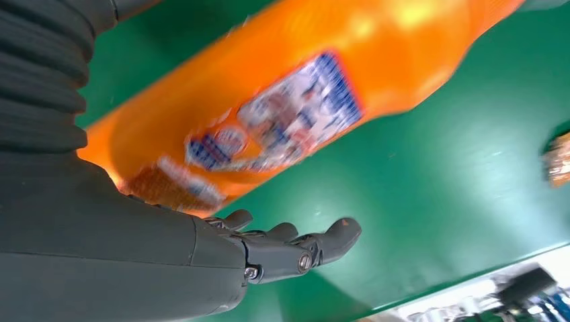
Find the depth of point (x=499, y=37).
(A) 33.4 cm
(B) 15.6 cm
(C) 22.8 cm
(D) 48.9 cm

(C)

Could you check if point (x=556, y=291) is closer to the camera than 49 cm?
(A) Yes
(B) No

(B)

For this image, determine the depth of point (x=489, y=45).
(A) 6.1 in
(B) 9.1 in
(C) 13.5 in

(B)

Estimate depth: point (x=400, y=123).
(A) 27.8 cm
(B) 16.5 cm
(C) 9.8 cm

(A)

